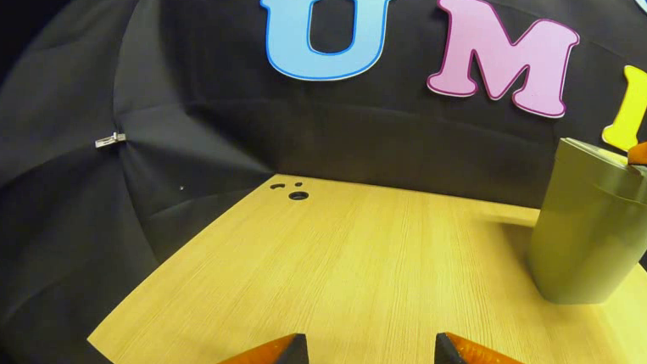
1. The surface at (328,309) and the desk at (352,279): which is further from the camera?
The desk at (352,279) sits farther back.
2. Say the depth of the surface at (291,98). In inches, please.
I'd say 26.4 inches.
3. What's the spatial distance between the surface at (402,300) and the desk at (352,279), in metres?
Best guess: 0.091 metres.
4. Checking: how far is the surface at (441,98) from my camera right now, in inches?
Close to 22.4 inches.
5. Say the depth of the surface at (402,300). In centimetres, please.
It's 36.0 centimetres away.
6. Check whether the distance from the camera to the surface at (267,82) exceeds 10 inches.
Yes
